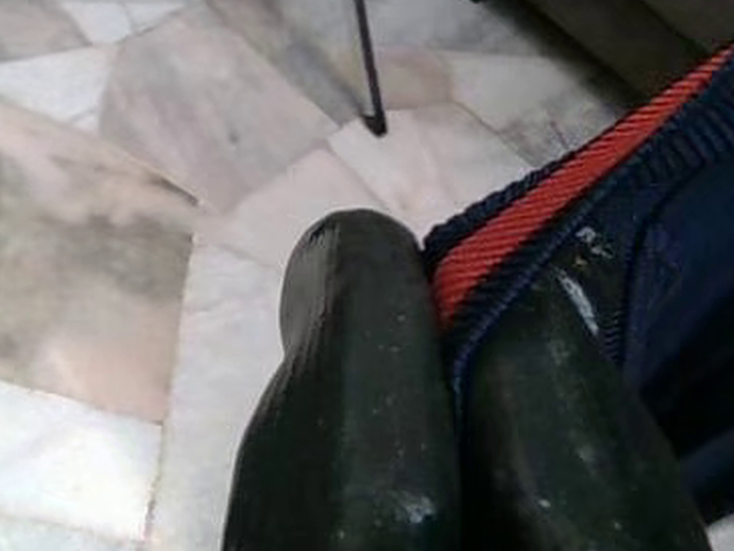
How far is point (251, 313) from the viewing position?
0.929 m

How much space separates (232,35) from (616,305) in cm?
118.2

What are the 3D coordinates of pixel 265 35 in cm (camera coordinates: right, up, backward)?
(-15.3, 36.3, -119.7)

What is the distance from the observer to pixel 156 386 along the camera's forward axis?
33.81 inches

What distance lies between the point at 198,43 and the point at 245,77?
0.093m

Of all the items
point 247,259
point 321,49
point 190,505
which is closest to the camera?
point 190,505

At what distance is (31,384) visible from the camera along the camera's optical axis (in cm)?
83.0

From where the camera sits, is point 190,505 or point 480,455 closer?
point 480,455

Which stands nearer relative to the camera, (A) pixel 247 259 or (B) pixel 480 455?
(B) pixel 480 455

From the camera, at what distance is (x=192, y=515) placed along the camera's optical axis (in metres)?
0.799

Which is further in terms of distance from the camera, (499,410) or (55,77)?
(55,77)

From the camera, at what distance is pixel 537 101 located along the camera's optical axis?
1255mm

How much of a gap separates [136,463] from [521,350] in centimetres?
80.5

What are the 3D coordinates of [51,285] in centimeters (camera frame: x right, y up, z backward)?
(-34.5, -1.0, -89.2)

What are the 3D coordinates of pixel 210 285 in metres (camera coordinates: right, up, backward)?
(-0.179, -0.010, -0.938)

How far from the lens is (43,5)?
3.697 feet

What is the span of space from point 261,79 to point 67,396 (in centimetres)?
53.0

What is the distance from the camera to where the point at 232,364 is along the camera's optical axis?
2.923 ft

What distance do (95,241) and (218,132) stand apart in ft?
0.762

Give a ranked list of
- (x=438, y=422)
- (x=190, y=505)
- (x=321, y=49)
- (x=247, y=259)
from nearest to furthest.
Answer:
1. (x=438, y=422)
2. (x=190, y=505)
3. (x=247, y=259)
4. (x=321, y=49)

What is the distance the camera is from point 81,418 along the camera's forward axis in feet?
2.700

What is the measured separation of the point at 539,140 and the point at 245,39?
1.531ft

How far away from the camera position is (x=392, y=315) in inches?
2.60
